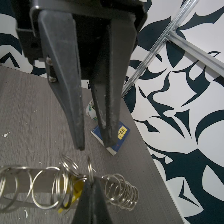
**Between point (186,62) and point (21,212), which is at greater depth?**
Point (186,62) sits farther back.

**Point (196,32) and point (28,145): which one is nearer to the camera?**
Point (28,145) is closest.

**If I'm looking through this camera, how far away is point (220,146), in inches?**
Looks like 19.7 inches.

